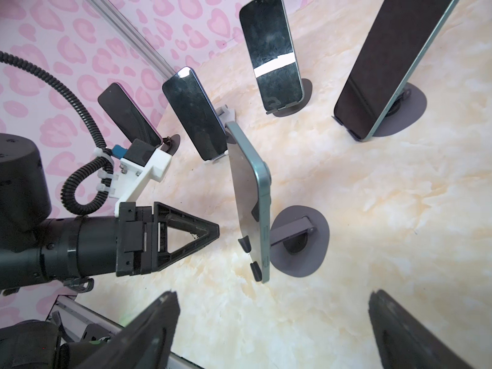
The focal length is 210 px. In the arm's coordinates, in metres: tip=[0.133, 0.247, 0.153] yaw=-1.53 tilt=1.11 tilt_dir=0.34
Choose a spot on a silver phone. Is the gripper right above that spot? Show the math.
Silver phone: at (252, 178)
Going straight down, the gripper lands at: (348, 312)
Error right in the picture ≈ -0.009 m
Error up in the picture ≈ 0.064 m
Picture right, in the arm's axes = (cos(yaw), sin(yaw)) = (cos(-1.53), sin(-1.53)) = (0.041, -0.999)
Picture up, in the arm's axes = (-sin(yaw), cos(yaw)) = (0.999, 0.041)
Move = error right · picture right + error up · picture up = -0.009 · (0.041, -0.999) + 0.064 · (0.999, 0.041) = (0.064, 0.012) m
Target = tip + move = (0.133, 0.247) + (0.064, 0.012) = (0.197, 0.259) m
Length of the move = √(0.064² + 0.012²) = 0.065 m
Lined up (within 0.02 m)? 0.065 ≥ 0.02, so no
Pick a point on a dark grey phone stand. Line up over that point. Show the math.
Dark grey phone stand: at (299, 232)
Going straight down, the gripper lands at: (348, 312)
Error right in the picture ≈ -0.036 m
Error up in the picture ≈ 0.078 m
Picture right, in the arm's axes = (cos(yaw), sin(yaw)) = (cos(-1.53), sin(-1.53)) = (0.041, -0.999)
Picture up, in the arm's axes = (-sin(yaw), cos(yaw)) = (0.999, 0.041)
Move = error right · picture right + error up · picture up = -0.036 · (0.041, -0.999) + 0.078 · (0.999, 0.041) = (0.076, 0.039) m
Target = tip + move = (0.133, 0.247) + (0.076, 0.039) = (0.209, 0.286) m
Length of the move = √(0.076² + 0.039²) = 0.085 m
Already lined up (within 0.02 m)? 0.085 ≥ 0.02, so no
